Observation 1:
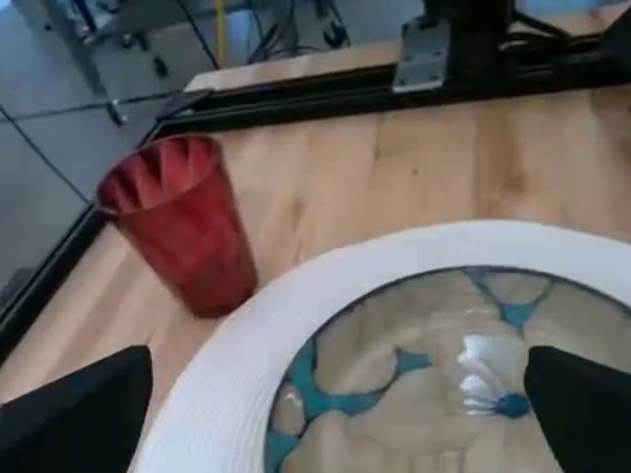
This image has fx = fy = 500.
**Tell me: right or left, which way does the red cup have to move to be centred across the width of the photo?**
right

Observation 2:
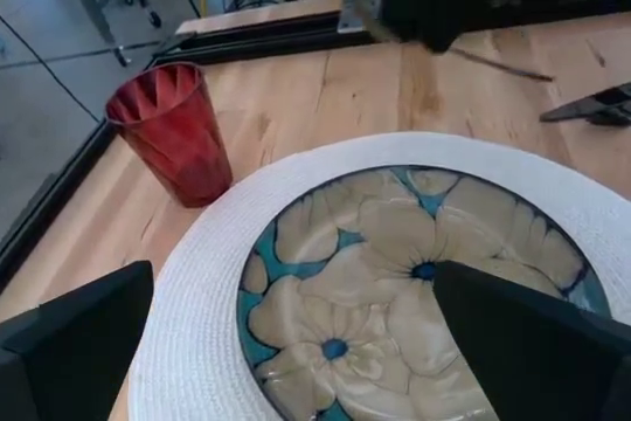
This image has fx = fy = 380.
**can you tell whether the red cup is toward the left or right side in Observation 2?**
left

